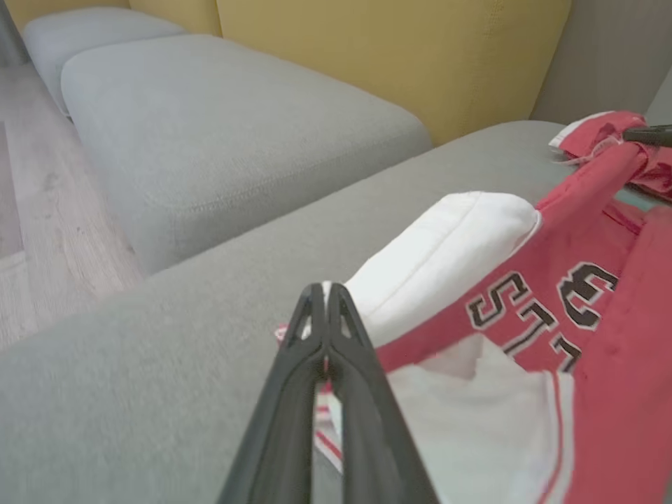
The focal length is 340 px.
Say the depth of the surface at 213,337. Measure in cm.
24.5 cm.
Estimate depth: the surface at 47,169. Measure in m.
1.187 m.
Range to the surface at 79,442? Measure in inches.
7.4 in.
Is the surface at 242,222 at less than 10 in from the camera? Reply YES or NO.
NO.
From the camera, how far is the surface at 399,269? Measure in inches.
5.4 in.
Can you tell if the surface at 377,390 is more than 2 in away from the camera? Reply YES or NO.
YES.
